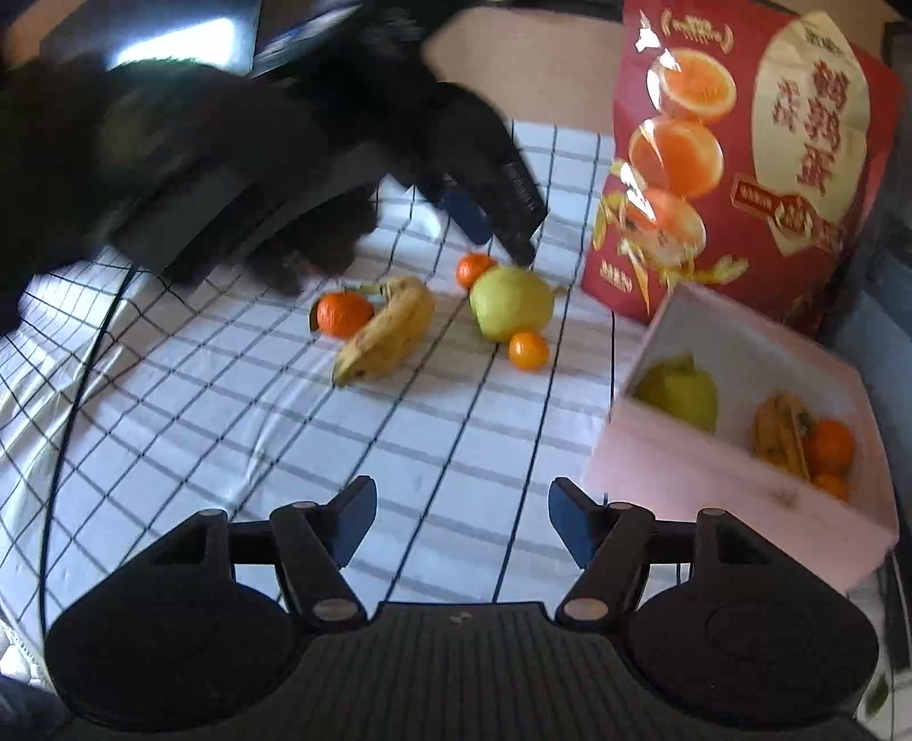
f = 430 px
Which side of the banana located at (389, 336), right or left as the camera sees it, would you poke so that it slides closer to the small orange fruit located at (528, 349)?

left

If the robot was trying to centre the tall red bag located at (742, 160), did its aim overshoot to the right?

no

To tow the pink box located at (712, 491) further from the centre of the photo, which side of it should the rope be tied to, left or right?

right

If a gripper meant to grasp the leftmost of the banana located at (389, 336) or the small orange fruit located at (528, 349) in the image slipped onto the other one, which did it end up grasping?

the small orange fruit

